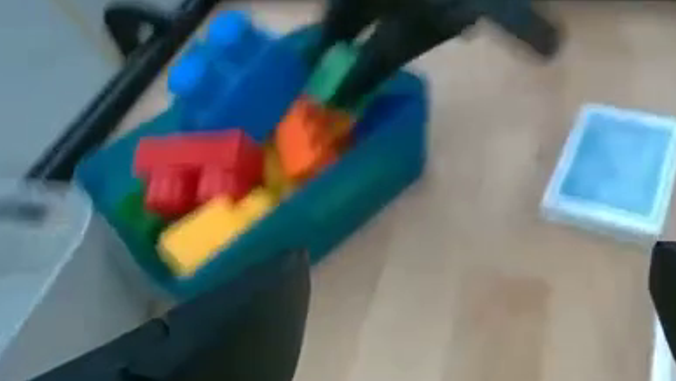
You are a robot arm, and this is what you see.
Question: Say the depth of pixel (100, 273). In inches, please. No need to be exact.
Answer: 12 in

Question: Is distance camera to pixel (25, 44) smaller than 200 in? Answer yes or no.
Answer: Yes

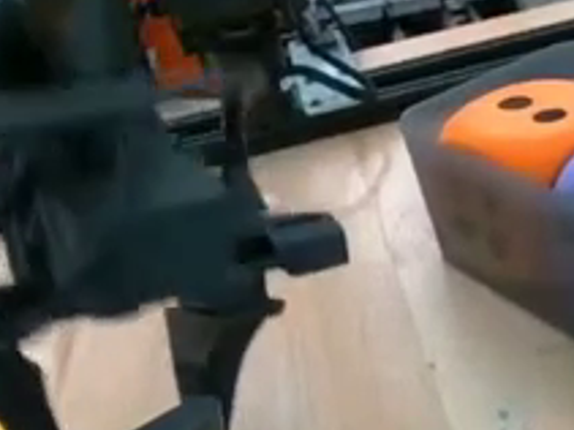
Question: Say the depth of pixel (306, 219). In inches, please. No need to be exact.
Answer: 13 in

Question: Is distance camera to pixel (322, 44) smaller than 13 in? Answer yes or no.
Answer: No

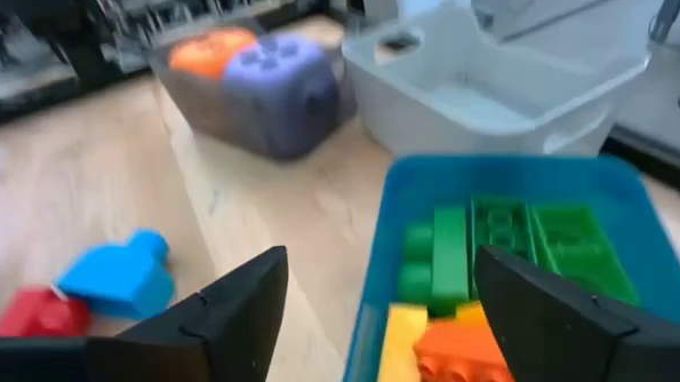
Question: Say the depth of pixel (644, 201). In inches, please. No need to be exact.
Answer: 7 in

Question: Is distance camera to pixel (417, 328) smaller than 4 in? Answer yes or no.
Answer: No

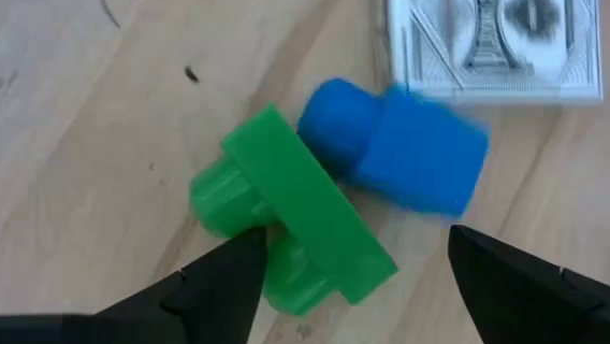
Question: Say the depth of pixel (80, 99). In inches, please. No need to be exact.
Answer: 5 in

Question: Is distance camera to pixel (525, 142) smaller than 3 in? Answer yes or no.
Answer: No

